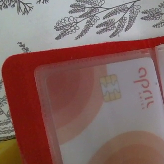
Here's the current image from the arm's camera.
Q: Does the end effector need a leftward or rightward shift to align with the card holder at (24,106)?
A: left
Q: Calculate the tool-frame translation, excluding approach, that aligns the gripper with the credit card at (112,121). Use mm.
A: left 0; up 11
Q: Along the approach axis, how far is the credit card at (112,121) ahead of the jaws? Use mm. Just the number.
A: 6
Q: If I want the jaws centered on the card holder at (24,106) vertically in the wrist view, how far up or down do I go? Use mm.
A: up 24
